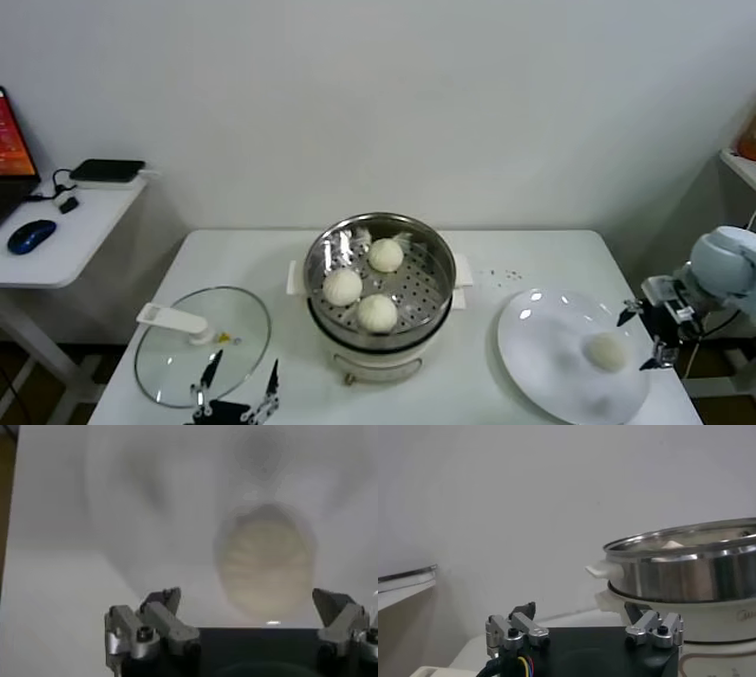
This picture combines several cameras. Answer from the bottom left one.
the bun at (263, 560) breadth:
9 centimetres
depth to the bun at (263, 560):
31 centimetres
